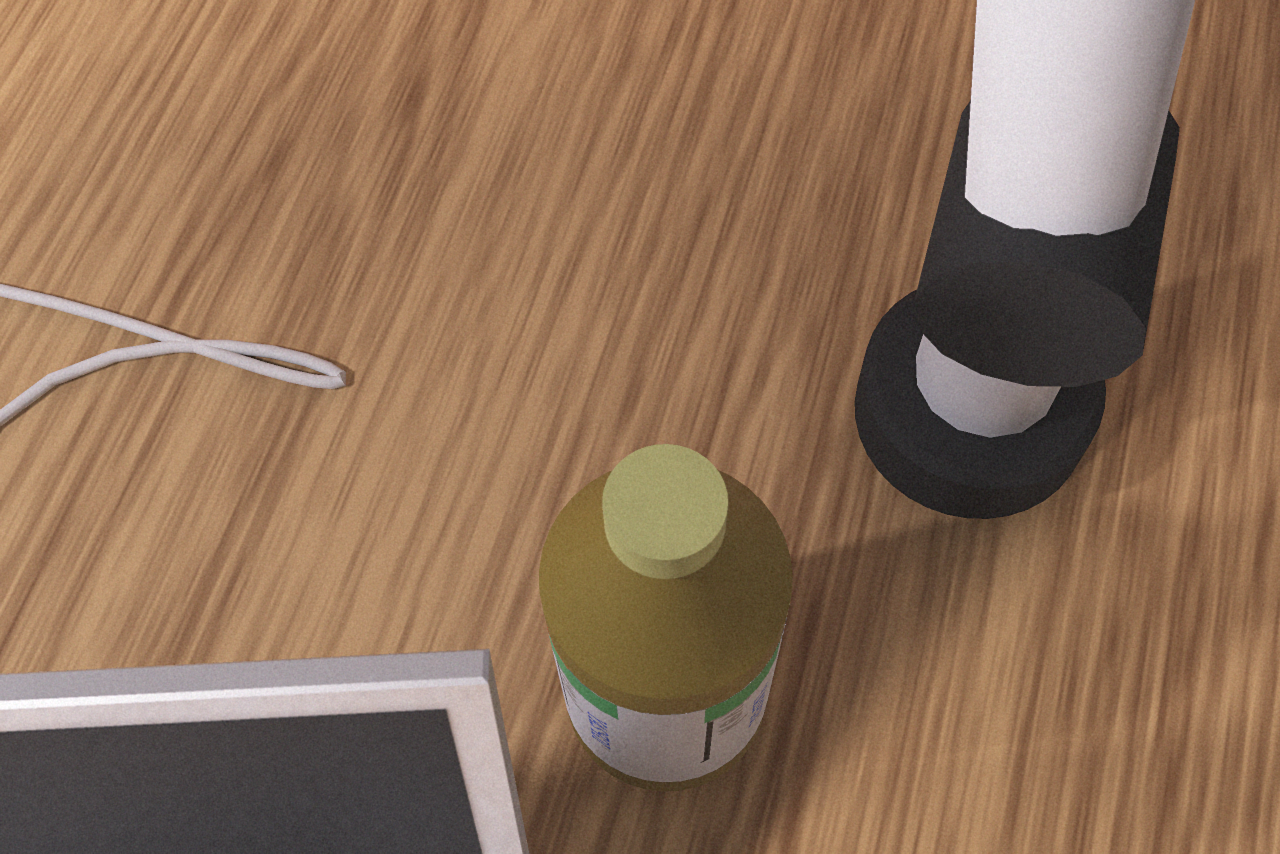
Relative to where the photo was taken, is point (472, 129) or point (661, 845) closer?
point (661, 845)

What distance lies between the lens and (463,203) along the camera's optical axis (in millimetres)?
580

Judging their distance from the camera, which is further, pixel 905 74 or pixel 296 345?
pixel 905 74

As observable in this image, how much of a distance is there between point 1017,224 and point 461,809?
210 millimetres

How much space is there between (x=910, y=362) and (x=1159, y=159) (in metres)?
0.12

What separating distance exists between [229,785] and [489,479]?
239 millimetres

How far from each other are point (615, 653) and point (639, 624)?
0.01 m

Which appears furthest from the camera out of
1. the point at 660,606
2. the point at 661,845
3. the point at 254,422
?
the point at 254,422

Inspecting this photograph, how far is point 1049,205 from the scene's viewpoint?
37.2 cm

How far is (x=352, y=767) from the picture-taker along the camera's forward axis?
29.2 cm

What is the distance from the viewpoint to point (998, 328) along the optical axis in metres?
0.41

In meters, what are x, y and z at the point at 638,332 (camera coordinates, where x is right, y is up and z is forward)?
(-0.001, 0.037, 0.552)

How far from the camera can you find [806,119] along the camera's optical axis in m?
0.59

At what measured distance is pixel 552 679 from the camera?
493 mm

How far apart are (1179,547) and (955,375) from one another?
0.12 meters

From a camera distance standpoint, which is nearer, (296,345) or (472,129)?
(296,345)

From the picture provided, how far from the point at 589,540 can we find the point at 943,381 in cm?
16.5

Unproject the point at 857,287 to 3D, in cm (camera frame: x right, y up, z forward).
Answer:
(8.5, 5.5, 55.9)

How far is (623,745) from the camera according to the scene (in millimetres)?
427

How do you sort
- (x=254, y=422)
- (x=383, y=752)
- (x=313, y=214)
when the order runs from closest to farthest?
(x=383, y=752), (x=254, y=422), (x=313, y=214)

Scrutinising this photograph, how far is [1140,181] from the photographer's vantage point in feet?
1.23

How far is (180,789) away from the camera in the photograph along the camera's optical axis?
29.6 cm

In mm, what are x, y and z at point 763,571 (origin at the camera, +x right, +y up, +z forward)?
(32, -38, 372)
